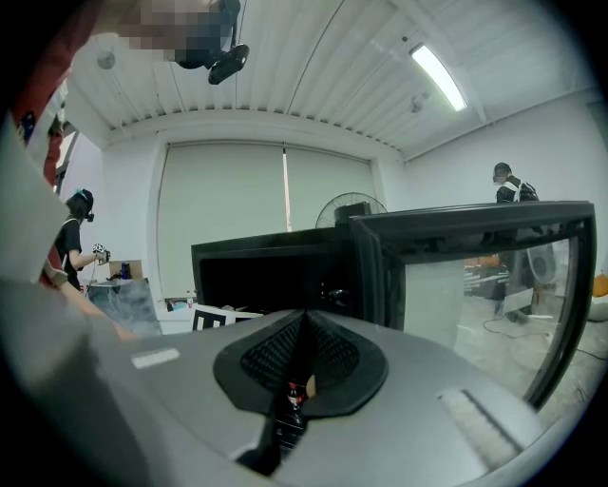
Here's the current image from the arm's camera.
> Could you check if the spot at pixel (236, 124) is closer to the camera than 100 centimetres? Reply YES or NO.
NO
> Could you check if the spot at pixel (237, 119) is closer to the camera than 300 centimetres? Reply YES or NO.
YES
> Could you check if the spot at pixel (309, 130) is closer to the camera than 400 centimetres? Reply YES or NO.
YES
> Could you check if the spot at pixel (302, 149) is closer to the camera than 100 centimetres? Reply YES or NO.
NO
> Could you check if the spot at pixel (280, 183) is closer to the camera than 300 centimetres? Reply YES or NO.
YES
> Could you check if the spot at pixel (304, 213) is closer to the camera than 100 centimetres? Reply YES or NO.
NO
